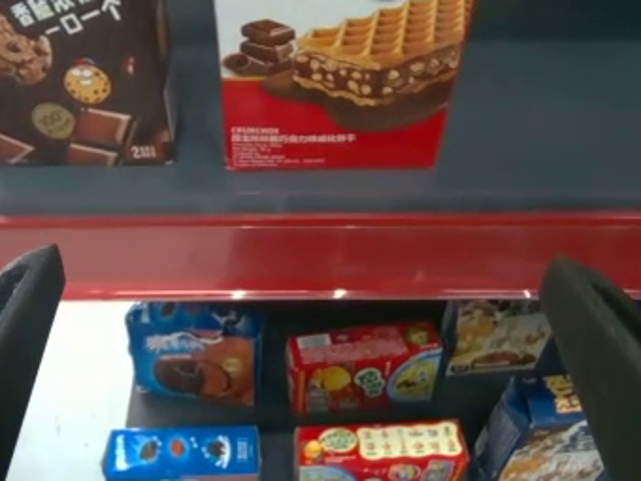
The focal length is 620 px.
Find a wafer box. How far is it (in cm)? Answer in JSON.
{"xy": [342, 29], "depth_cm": 22.2}
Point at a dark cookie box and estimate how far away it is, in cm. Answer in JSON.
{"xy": [49, 29], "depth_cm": 23.1}
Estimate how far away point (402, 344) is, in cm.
56.4
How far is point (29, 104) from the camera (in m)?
0.258
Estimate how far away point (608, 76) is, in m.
0.336
